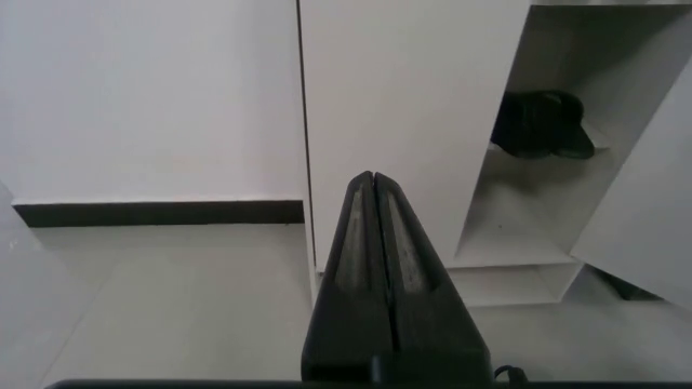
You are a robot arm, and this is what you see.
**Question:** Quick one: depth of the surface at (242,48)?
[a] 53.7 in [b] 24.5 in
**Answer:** b

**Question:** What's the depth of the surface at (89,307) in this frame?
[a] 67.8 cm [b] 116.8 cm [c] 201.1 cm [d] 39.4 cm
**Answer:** a

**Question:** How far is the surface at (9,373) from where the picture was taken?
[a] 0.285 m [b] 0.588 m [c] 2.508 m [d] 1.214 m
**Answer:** b

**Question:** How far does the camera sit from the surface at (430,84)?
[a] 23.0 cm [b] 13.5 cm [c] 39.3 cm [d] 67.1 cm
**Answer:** c

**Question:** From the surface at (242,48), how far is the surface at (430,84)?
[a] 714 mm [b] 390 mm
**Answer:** b

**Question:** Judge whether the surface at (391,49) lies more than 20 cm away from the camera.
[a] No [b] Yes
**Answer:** b

